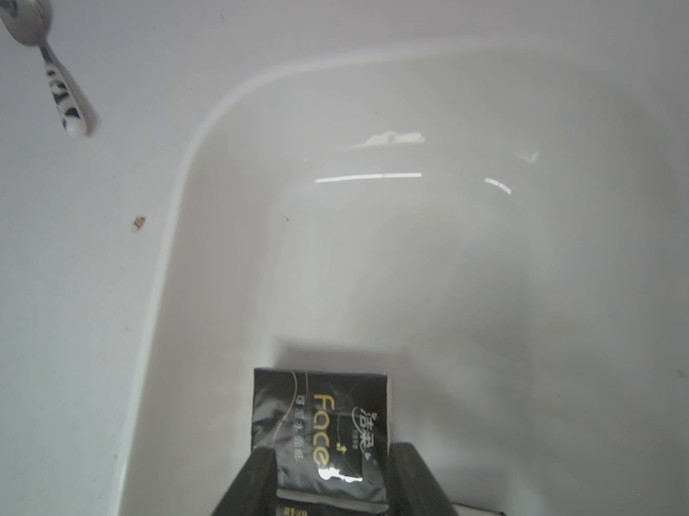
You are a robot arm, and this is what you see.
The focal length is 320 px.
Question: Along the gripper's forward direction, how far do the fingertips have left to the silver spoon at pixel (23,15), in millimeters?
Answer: about 300 mm

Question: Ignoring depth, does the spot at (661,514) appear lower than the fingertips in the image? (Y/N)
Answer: Y

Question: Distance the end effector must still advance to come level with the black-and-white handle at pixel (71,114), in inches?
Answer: about 8.2 in

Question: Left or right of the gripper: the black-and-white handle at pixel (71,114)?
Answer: left

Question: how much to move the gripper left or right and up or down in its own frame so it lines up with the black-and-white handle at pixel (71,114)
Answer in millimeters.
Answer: left: 185 mm, up: 79 mm

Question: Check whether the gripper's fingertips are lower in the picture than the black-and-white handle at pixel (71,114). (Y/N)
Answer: Y

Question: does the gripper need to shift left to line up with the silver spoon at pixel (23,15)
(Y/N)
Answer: Y

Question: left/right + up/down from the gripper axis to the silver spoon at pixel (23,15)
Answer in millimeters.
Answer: left: 266 mm, up: 153 mm

